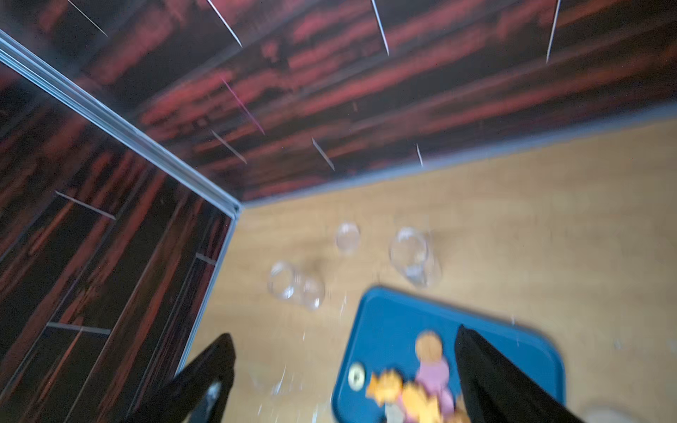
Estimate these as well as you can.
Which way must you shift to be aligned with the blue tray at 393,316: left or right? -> right
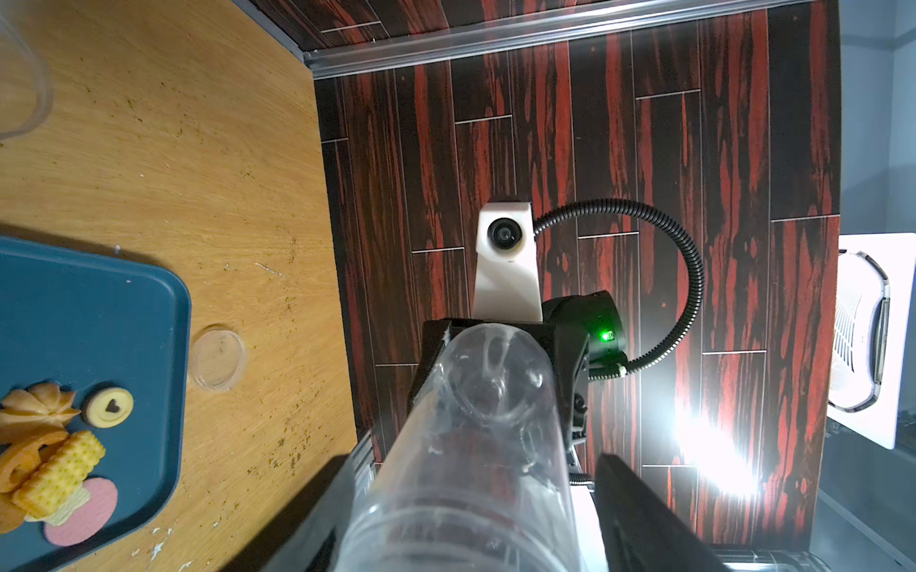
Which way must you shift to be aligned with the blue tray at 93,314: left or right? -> left
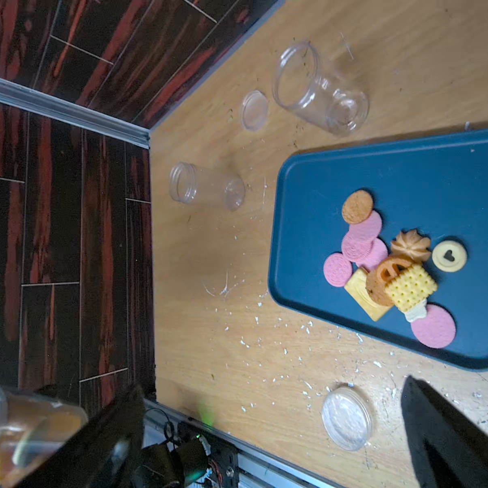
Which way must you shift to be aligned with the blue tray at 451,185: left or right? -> right
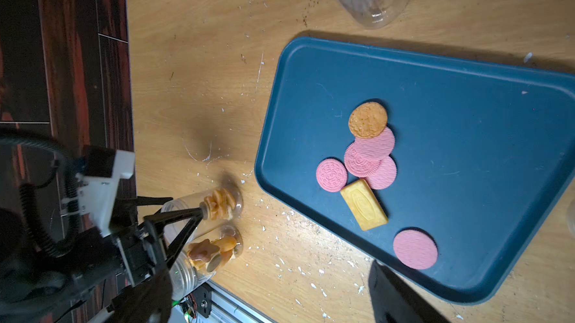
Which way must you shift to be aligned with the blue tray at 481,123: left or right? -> right
